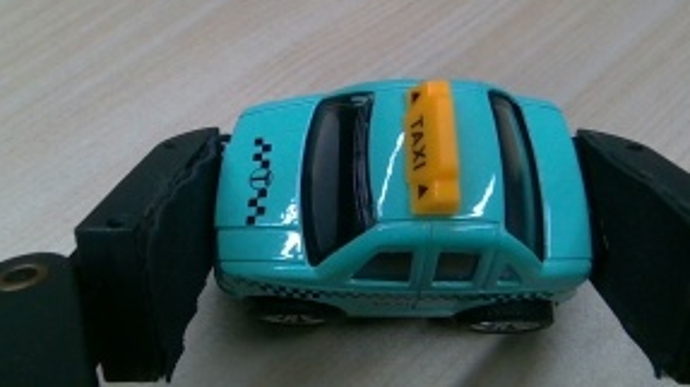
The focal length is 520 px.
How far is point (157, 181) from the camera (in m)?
0.07
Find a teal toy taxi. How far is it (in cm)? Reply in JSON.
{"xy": [400, 203], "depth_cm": 7.3}
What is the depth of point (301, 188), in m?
0.08
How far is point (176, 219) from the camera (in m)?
0.07
